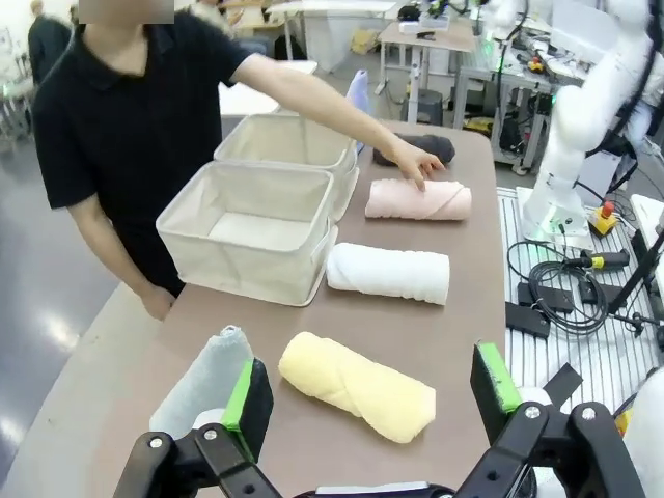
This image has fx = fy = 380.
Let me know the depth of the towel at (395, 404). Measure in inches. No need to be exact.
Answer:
Roughly 18 in.
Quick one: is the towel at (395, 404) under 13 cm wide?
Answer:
Yes.
